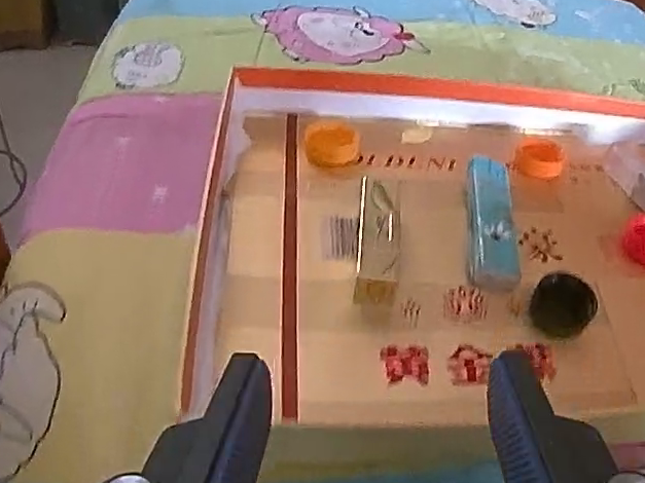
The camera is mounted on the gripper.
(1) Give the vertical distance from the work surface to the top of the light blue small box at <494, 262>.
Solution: 2.1 cm
